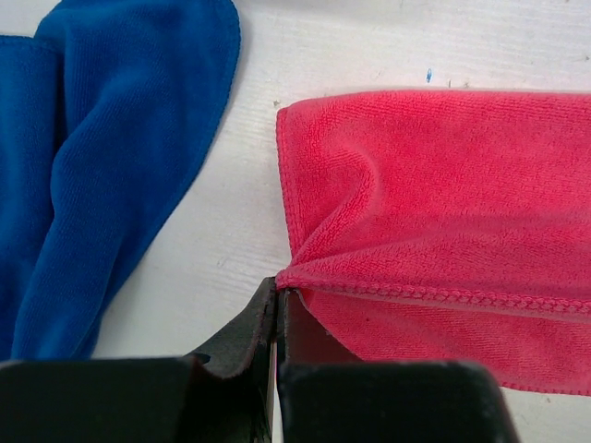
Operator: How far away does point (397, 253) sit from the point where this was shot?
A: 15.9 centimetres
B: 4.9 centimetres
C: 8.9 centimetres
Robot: A: 15.9 centimetres
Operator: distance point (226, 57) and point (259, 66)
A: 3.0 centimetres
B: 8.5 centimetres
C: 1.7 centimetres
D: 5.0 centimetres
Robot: C: 1.7 centimetres
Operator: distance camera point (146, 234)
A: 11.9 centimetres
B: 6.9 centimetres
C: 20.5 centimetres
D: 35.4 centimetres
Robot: C: 20.5 centimetres
